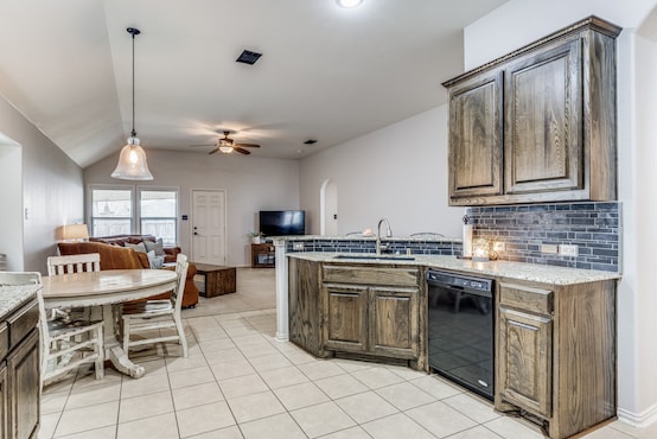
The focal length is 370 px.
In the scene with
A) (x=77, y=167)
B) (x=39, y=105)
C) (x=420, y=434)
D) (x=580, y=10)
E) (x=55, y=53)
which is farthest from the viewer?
(x=77, y=167)

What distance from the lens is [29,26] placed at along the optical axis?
2549 mm

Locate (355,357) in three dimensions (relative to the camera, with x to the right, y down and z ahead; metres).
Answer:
(0.22, 1.19, 3.19)

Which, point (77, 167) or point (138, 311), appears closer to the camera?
point (138, 311)

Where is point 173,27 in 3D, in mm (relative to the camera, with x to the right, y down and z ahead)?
(-1290, -1590, 3022)

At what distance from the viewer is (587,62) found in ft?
7.27

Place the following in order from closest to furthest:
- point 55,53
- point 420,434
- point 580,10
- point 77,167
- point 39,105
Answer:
point 420,434 → point 580,10 → point 55,53 → point 39,105 → point 77,167

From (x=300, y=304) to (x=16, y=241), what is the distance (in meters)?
3.10

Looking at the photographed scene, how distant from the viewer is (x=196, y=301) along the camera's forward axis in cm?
503

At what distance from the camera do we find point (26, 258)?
3961 mm

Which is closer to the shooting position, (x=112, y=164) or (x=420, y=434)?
(x=420, y=434)

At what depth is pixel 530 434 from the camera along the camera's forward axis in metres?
2.14

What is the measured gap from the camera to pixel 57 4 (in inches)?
96.7

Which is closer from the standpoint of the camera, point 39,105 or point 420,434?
point 420,434

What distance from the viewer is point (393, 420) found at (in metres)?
2.25

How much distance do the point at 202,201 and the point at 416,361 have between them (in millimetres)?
7273

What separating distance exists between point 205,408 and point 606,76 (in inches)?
127

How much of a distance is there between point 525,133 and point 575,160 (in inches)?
15.0

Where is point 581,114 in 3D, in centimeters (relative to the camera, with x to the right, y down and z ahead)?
(147, -61, 224)

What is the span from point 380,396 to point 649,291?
176 centimetres

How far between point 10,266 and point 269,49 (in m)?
3.54

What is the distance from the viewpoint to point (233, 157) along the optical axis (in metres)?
9.22

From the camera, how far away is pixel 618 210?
2318 millimetres
